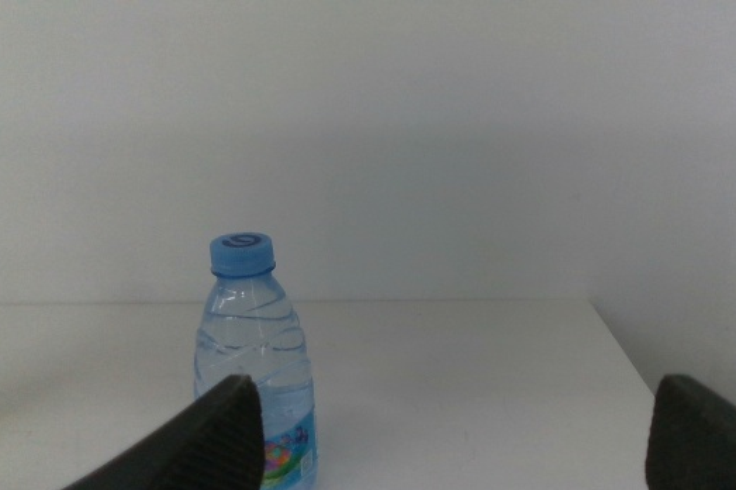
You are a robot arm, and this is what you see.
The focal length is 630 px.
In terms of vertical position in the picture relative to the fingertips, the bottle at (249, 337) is further up.
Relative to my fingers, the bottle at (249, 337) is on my left.
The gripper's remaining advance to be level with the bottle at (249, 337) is 19 cm.
